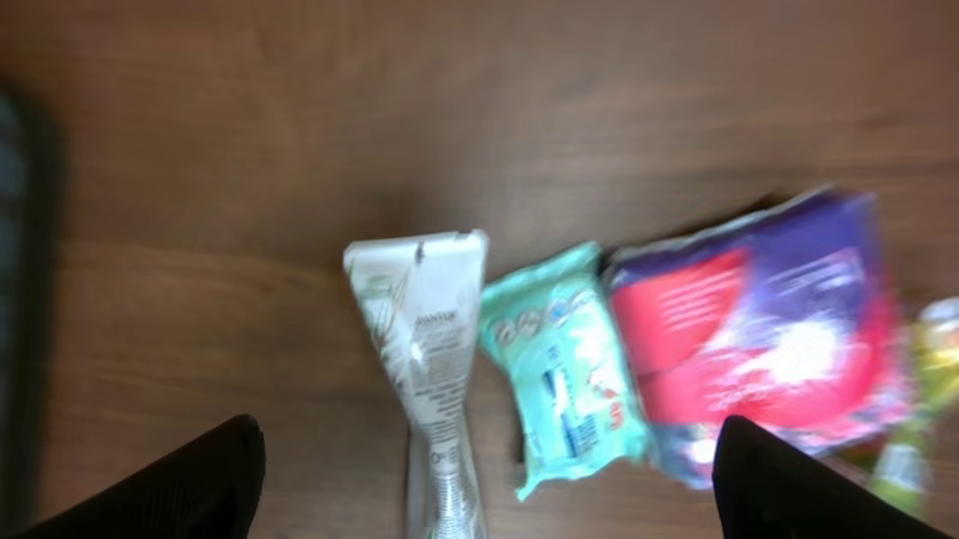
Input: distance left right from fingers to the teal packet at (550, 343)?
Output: 1.4 inches right
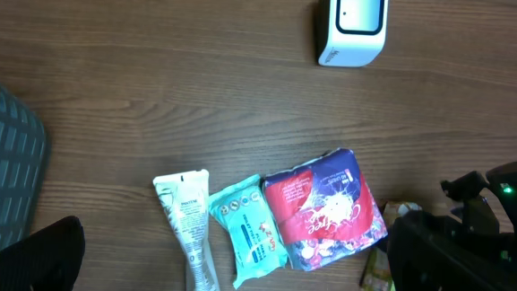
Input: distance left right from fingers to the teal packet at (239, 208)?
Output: 0.4 inches right
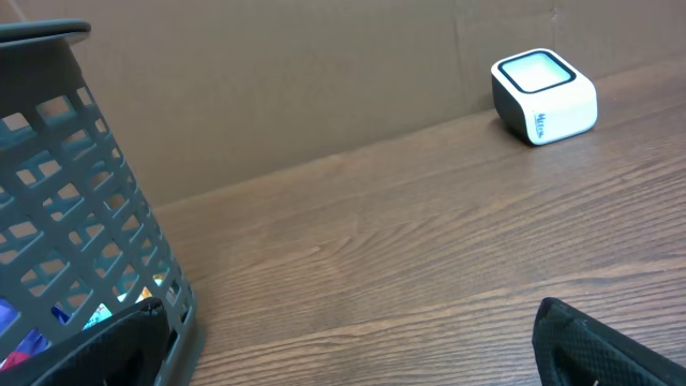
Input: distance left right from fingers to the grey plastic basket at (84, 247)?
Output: 6.2 inches left
